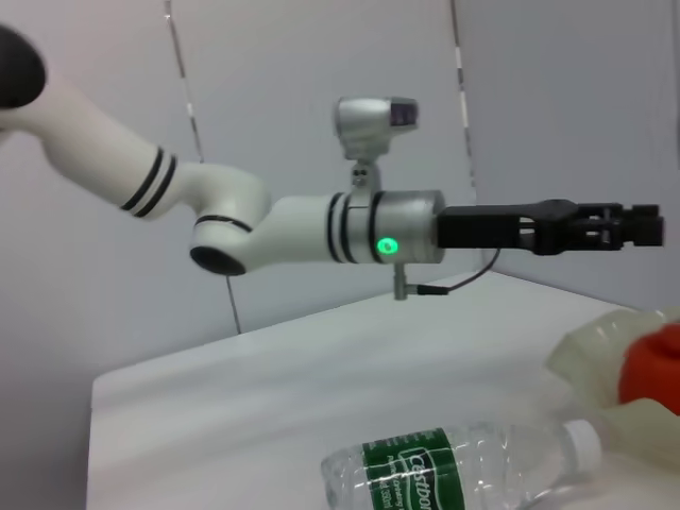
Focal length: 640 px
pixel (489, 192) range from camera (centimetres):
96.0
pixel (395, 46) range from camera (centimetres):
91.2
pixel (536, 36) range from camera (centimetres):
78.0
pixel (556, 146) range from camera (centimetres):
79.2
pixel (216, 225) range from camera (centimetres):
53.3
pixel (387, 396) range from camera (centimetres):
62.2
